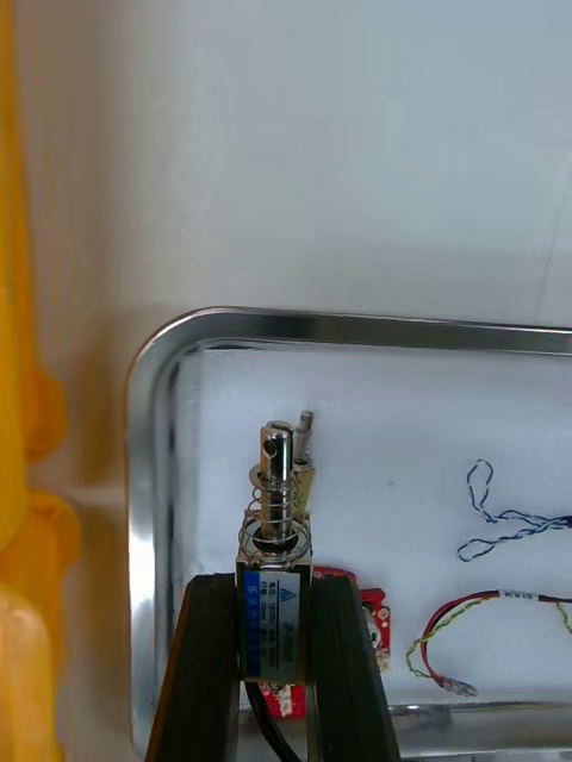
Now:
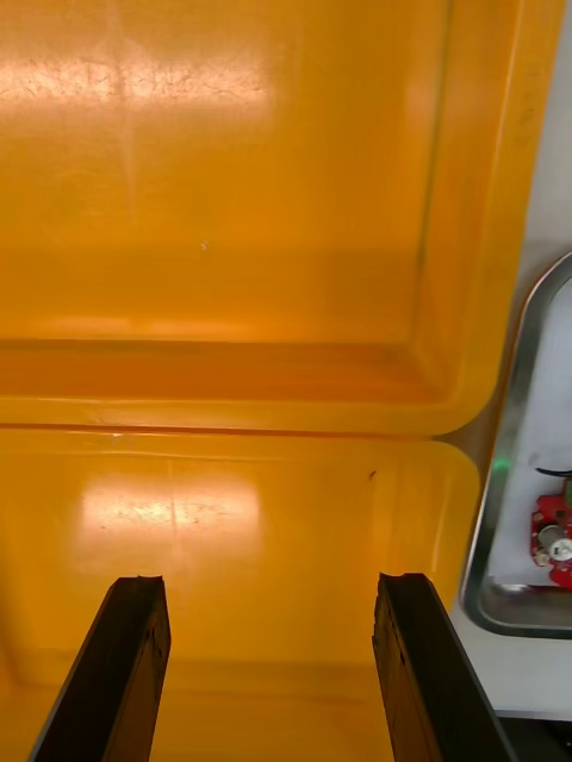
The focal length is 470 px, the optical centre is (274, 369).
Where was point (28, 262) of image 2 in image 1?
out of view
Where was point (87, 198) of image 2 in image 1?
out of view
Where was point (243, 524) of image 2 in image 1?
out of view
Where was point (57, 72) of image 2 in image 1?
out of view
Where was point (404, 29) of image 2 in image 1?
out of view
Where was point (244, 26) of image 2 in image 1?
out of view
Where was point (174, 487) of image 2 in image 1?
out of view
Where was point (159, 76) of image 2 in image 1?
out of view
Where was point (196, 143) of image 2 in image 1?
out of view
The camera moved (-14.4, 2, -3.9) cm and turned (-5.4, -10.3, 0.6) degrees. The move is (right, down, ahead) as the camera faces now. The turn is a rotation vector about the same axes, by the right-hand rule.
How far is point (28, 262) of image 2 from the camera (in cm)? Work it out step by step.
In image 1: out of view, so can't triangulate
Depth by eye ≈ 25.7 cm
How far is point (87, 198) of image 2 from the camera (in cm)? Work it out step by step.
In image 1: out of view, so can't triangulate
Depth by eye ≈ 24.3 cm
